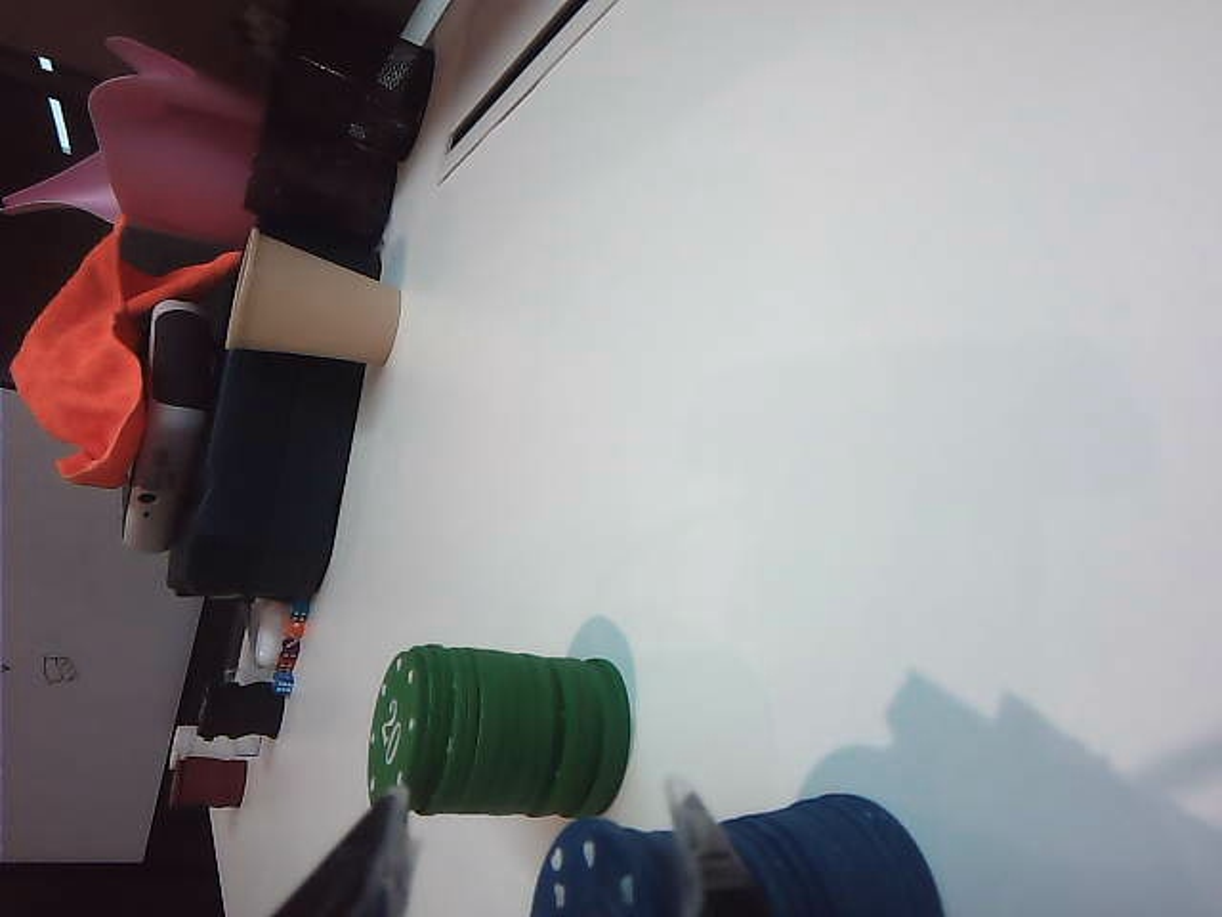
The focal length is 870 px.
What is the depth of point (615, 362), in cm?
26.4
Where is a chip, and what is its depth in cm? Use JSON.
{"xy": [594, 881], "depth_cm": 11.9}
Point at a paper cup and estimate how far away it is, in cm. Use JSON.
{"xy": [316, 308], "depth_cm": 52.5}
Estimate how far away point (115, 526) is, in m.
2.099
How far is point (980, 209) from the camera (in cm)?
15.0
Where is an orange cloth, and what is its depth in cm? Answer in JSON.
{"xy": [96, 383], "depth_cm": 60.4}
